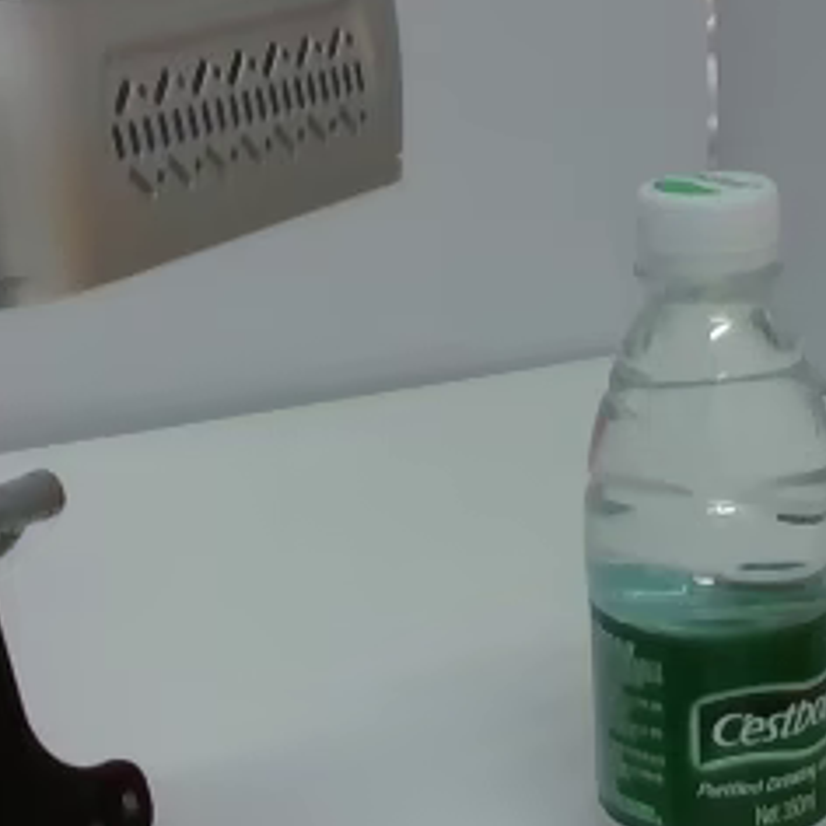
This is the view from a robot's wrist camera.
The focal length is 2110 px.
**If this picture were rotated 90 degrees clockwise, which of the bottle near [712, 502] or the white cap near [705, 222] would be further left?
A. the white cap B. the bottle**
B. the bottle

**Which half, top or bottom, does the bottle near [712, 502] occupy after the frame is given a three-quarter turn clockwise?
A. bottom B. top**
B. top

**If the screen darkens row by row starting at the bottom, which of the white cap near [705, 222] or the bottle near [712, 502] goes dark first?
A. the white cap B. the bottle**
B. the bottle

